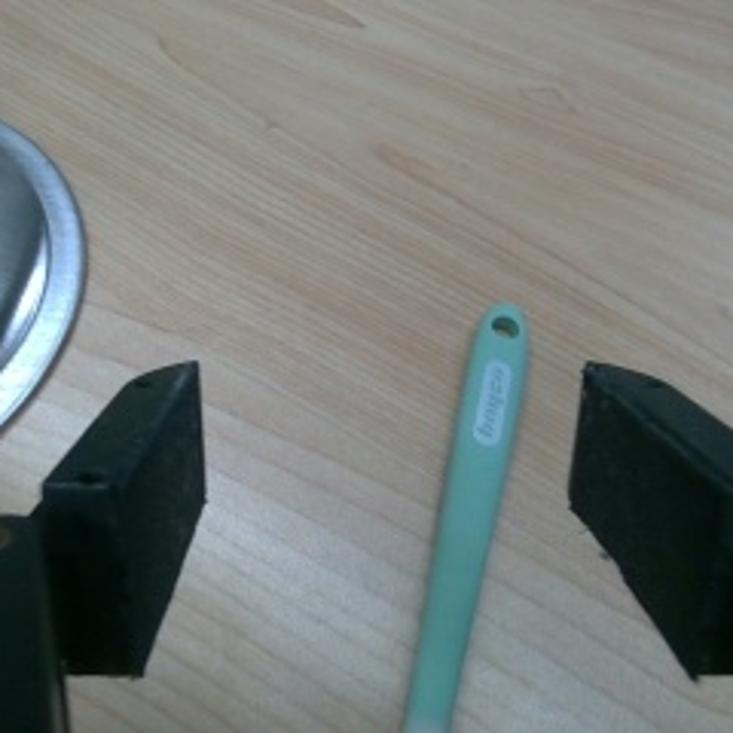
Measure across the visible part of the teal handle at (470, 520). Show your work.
Real size ~ 1.3 cm
Edges: (440, 514), (494, 525)
Apparent size = sqrt((494 - 440)**2 + (525 - 514)**2) = 55 px
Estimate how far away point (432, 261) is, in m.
0.199
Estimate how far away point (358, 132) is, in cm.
22.2
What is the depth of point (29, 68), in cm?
22.4
